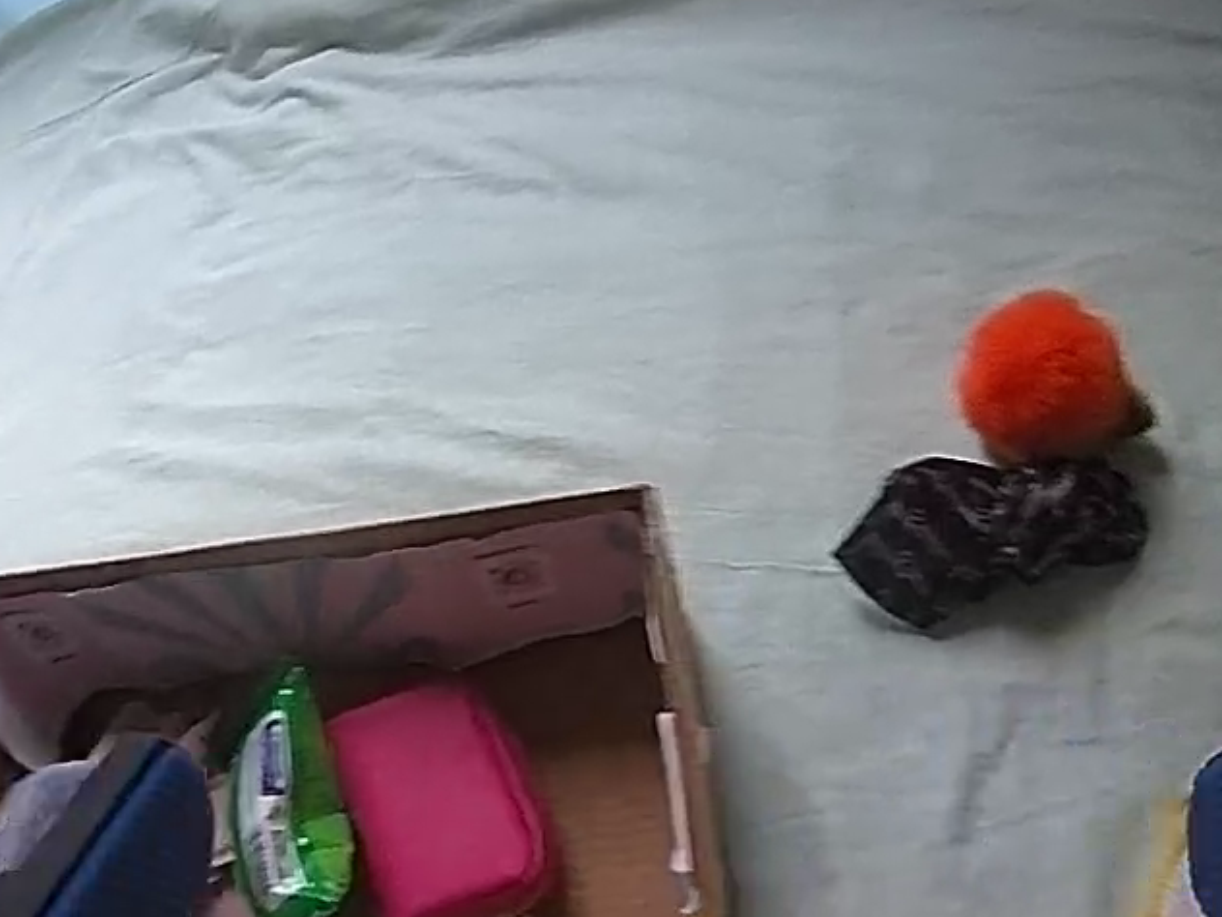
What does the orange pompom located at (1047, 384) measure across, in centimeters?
6.9 cm
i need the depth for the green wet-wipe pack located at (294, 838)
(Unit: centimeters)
42.3 cm
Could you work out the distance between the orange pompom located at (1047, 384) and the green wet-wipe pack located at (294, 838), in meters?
0.345 m
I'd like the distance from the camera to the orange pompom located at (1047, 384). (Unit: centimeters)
46.6 cm
